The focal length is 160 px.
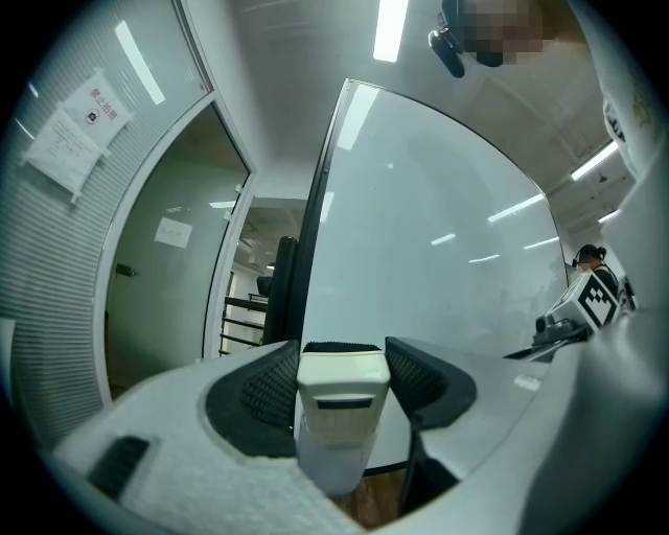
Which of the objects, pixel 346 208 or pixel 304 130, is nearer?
pixel 346 208

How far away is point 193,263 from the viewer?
1.032 meters

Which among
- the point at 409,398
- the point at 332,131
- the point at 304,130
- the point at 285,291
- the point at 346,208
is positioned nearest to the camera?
the point at 409,398

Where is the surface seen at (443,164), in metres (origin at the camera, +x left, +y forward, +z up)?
(-0.223, 0.260, 0.214)

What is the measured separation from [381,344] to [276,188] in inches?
74.07

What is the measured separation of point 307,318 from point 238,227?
5.397ft

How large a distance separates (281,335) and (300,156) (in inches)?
85.00

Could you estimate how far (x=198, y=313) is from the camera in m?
1.088

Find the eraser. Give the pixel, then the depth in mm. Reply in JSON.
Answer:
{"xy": [340, 402], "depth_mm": 68}

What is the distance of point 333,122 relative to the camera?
23.7cm

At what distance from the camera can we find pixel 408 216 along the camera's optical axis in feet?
0.702

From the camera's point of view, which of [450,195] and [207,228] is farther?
[207,228]

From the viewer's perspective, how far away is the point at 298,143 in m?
1.694

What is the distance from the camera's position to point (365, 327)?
173mm

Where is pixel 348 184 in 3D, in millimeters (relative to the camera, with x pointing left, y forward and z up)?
(-16, 210, 117)

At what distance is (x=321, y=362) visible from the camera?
7.9 centimetres

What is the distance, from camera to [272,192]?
159.5cm

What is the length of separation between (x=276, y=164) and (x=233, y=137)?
0.671 m
